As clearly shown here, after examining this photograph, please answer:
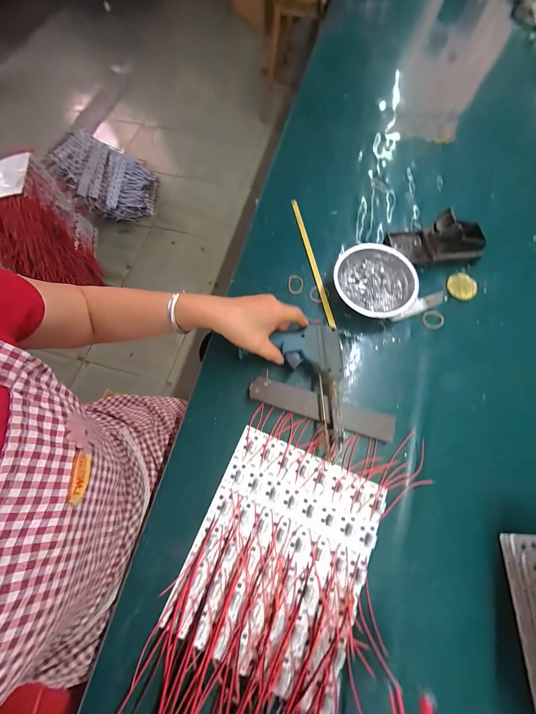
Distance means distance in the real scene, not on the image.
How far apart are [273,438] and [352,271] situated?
29.7 cm

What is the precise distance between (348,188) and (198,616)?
2.471 feet

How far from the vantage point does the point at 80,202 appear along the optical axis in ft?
4.807

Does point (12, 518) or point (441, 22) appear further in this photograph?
point (441, 22)

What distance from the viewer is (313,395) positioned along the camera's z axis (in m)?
0.362

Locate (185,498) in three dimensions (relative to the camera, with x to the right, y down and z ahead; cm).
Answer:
(-11.0, 19.0, 34.4)

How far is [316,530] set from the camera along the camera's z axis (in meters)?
0.322

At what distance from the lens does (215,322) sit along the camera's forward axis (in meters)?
0.335

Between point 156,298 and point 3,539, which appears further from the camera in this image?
point 156,298

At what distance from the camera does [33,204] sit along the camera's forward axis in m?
1.123

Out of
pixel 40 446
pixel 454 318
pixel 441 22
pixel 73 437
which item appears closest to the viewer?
pixel 40 446

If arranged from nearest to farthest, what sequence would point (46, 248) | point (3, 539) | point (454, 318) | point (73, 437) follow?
point (3, 539) → point (73, 437) → point (454, 318) → point (46, 248)

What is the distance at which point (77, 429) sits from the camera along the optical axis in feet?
0.751

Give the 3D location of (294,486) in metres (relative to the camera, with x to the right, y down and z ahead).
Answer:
(0.035, 0.170, 0.338)

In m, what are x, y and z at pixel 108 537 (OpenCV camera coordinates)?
(-0.171, 0.194, 0.275)

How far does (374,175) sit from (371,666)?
0.761m

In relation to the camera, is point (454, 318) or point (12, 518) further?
point (454, 318)

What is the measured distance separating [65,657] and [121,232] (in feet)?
5.776

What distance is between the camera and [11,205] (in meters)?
1.088

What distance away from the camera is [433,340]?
40.0 cm

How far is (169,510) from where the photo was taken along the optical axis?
0.336 meters

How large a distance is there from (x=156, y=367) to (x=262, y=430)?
3.208ft

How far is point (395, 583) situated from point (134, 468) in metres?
0.372
